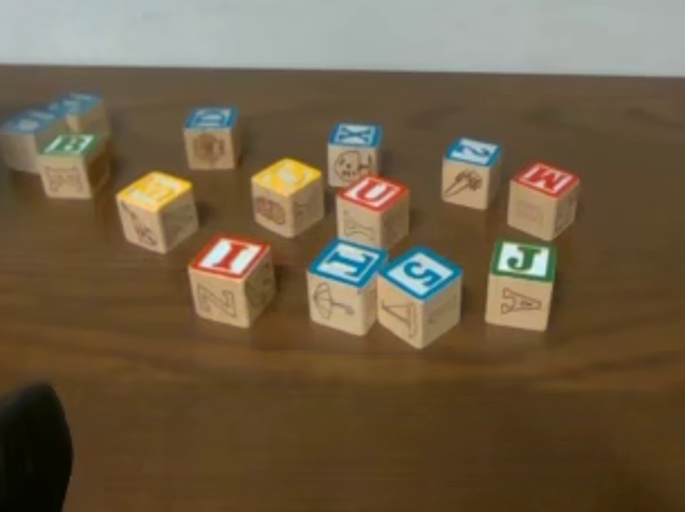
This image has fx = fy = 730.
1. After rotating the photo 90 degrees counterclockwise, is the yellow-topped cube near (286, 187) higher or lower than the green block near (522, 259)?
lower
2. If the image were mirrored left-to-right, which side would the green block near (522, 259) be on relative to the yellow-topped cube near (286, 187), left or right?
left
